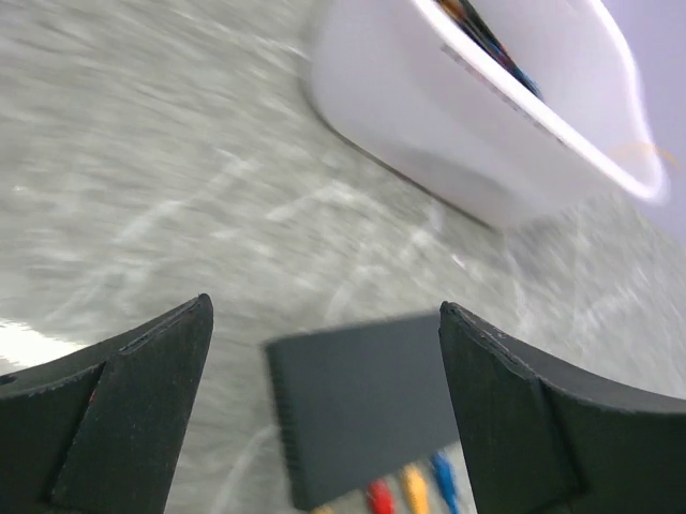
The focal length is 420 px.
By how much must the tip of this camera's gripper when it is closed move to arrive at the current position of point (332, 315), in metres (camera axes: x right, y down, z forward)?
(-0.001, 0.024, 0.164)

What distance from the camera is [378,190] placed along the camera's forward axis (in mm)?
386

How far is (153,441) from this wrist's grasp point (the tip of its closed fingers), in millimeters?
67

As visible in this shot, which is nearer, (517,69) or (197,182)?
(197,182)

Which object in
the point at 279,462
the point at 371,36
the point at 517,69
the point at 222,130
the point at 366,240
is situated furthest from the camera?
the point at 517,69

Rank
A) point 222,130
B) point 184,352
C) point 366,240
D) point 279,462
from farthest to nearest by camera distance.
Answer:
1. point 366,240
2. point 222,130
3. point 279,462
4. point 184,352

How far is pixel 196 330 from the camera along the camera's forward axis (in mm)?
134

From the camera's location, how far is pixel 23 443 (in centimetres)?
6.2

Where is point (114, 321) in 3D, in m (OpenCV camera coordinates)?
(-0.127, 0.035, 0.233)

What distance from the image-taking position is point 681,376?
0.595 m

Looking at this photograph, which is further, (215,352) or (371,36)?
(371,36)

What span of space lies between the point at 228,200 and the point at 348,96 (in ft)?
0.424

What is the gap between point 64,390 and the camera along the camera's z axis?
7.1 cm

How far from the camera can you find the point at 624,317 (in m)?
0.561

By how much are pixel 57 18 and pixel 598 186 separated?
16.39 inches

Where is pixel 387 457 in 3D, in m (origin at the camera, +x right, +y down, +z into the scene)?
(0.030, 0.127, 0.268)

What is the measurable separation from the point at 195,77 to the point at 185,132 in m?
0.052

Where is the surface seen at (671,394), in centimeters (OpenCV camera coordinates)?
(44.5, 18.2, 56.0)

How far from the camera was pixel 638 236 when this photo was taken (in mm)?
686

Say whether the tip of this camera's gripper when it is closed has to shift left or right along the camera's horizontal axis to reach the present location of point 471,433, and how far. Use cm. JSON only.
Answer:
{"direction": "right", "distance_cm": 4.1}

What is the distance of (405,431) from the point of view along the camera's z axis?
11.10 inches

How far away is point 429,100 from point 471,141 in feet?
0.171

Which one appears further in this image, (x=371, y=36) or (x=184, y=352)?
(x=371, y=36)

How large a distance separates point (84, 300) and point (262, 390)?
0.378ft

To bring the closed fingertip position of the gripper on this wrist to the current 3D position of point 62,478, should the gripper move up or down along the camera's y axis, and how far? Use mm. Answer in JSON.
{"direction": "down", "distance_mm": 20}

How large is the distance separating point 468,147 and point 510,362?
0.284 m

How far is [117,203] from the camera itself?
25.6 cm
